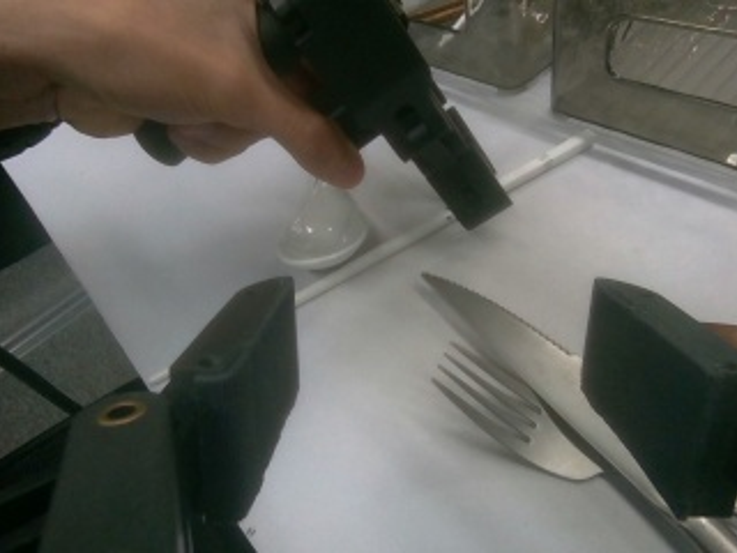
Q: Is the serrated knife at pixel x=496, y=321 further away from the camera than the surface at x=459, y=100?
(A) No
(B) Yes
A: A
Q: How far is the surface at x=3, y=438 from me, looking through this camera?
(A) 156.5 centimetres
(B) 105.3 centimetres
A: B
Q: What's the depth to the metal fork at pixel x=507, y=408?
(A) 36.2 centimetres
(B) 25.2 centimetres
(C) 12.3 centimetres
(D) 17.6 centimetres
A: D
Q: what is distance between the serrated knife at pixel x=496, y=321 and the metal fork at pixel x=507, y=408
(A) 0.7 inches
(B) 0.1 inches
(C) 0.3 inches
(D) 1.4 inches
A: D
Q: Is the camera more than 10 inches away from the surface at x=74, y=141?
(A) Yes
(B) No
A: A
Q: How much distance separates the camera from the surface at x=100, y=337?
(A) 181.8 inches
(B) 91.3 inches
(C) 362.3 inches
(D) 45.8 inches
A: D
